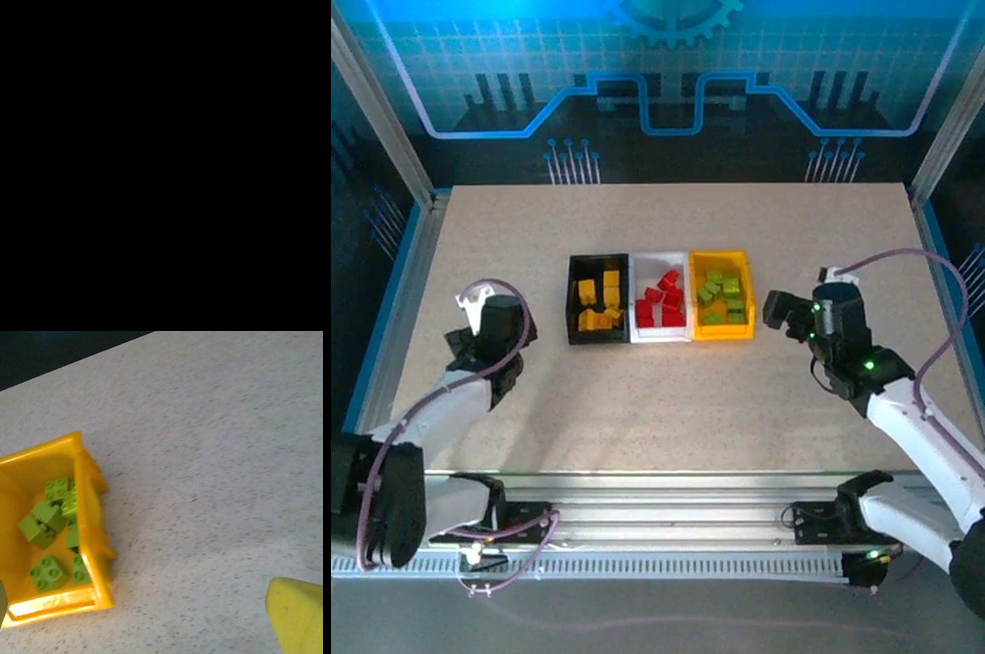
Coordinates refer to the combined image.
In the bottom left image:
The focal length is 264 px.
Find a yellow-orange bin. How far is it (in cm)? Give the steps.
Pixel: (3, 506)
Edge pixels: (23, 451), (55, 615)
Size in the image = sqrt((55 - 23)^2 + (615 - 451)^2) = 167 px
True size: about 18.0 cm
Distance from the camera = focal length * true size / size in the image = 264 * 18.0 / 167 = 28.5 cm
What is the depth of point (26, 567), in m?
0.30
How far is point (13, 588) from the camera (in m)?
0.28
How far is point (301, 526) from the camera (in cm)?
24.9
